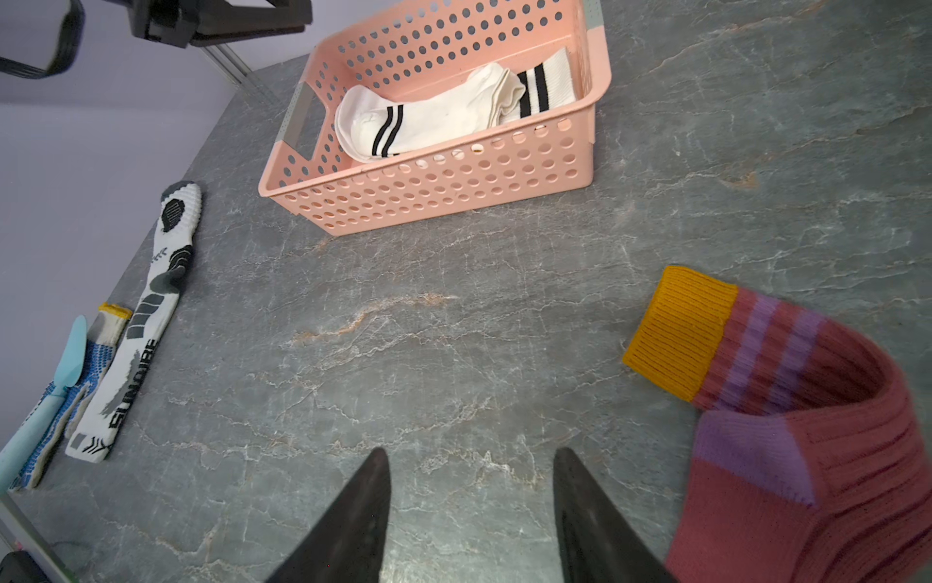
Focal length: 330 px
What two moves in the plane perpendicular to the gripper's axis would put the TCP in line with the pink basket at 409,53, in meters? 0.068 to the left; 0.138 up
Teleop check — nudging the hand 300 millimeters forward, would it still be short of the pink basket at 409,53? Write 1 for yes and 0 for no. 1
